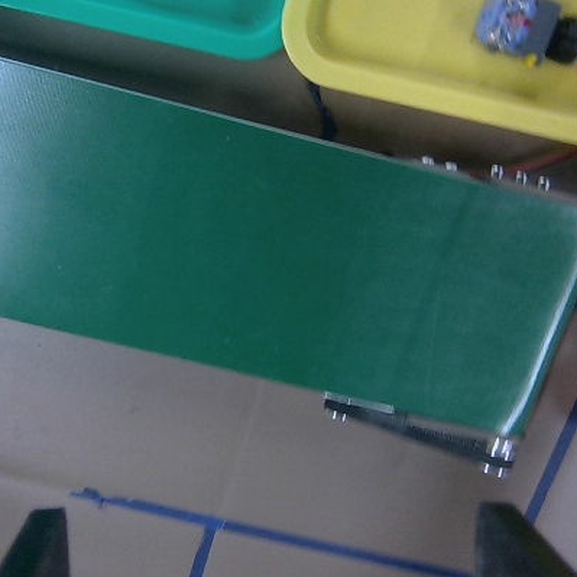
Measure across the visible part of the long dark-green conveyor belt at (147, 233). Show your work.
Actual size: about 14.5 cm
Opposite edges: (121, 342), (180, 105)
Size in the image = sqrt((180 - 121)^2 + (342 - 105)^2) = 244 px
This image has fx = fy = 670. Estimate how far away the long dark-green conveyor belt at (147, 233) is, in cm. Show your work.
Distance = focal length * actual size / size in the image = 670 * 14.5 / 244 = 39.8 cm
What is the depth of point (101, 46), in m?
0.428
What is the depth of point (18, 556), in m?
0.122
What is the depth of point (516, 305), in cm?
39.7
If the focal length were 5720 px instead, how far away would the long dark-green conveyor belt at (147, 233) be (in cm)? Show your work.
Distance = focal length * actual size / size in the image = 5720 * 14.5 / 244 = 339.9 cm
